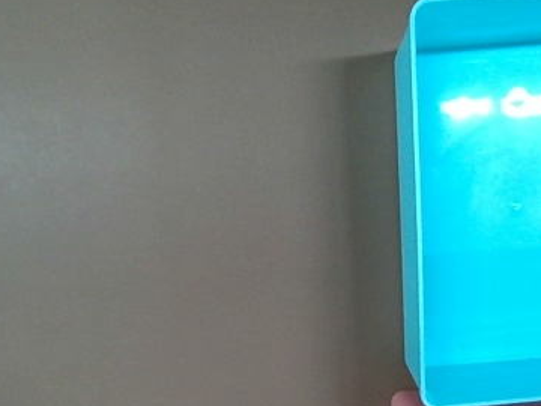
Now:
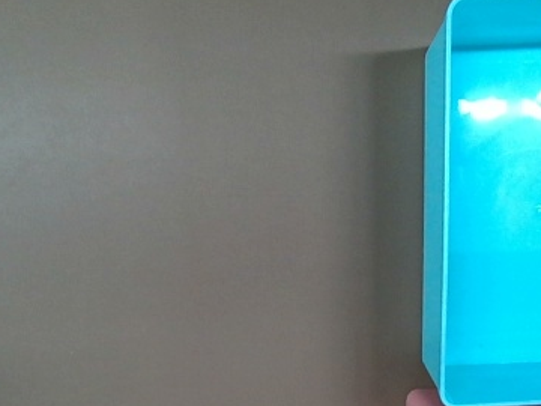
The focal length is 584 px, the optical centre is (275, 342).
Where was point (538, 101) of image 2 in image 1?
[509, 100]
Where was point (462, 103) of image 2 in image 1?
[433, 104]
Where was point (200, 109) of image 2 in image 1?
[172, 120]
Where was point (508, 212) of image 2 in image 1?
[485, 211]
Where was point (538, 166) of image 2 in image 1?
[513, 164]
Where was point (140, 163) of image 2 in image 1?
[115, 176]
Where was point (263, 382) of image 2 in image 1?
[247, 390]
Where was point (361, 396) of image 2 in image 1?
[345, 400]
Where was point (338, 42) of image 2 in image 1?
[307, 49]
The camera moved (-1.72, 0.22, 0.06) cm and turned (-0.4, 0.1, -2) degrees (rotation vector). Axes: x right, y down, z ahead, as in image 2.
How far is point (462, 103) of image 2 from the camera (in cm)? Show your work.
In image 1: (433, 104)
Lens distortion: small
Without the rotation = (433, 104) rotated by (0.4, -0.1, 2) degrees = (441, 105)
Shift in x = 441 − 462 = -21 px
Pixels from centre = 441 − 275 = 166 px
Depth = (focal length × move right − pixels from centre × move ahead) / shift = (584 × (-1.72) − 166 × 0.06) / (-21) = (-1004.48 − 9.96) / (-21) = -1014.44 / (-21) = 48.3 cm
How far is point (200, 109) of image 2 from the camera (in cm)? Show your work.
In image 1: (172, 120)
Lens distortion: small
Without the rotation = (172, 120) rotated by (0.4, -0.1, 2) degrees = (179, 112)
Shift in x = 179 − 200 = -21 px
Pixels from centre = 179 − 275 = -96 px
Depth = (focal length × move right − pixels from centre × move ahead) / shift = (584 × (-1.72) − (-96) × 0.06) / (-21) = (-1004.48 − (-5.76)) / (-21) = -998.72 / (-21) = 47.6 cm
